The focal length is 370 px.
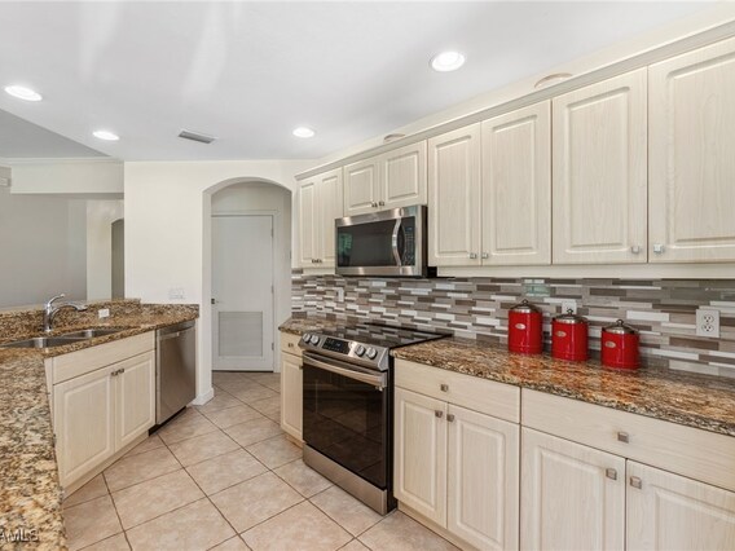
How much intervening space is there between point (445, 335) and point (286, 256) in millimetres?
2752

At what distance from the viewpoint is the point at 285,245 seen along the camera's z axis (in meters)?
4.59

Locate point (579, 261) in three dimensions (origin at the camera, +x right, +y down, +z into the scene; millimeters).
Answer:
(926, -60, 1617)

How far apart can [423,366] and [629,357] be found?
895 millimetres

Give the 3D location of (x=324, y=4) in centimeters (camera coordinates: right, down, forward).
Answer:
(-17, -107, 144)

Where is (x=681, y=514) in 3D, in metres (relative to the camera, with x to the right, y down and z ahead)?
(0.96, 0.73, 1.14)

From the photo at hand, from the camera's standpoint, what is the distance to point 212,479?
2.32 meters

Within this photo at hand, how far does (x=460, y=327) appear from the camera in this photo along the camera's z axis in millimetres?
2382

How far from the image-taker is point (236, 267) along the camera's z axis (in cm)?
462

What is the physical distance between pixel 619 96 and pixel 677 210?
0.52 metres

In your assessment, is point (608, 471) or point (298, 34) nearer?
point (608, 471)

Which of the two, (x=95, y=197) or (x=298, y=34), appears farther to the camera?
(x=95, y=197)

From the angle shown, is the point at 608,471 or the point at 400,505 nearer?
the point at 608,471

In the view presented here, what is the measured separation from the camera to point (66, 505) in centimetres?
207

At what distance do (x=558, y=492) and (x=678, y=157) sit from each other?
1331 mm

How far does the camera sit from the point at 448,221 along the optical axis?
2103mm

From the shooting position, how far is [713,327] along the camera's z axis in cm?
152

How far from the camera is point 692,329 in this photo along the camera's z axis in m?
1.57

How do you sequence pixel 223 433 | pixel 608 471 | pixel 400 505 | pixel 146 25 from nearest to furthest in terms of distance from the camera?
pixel 608 471 → pixel 146 25 → pixel 400 505 → pixel 223 433

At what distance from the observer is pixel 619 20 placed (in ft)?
5.13

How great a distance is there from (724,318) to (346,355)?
1.71 m

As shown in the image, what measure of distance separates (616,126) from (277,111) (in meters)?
1.89

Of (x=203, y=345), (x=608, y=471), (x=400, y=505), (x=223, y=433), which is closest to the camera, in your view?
(x=608, y=471)
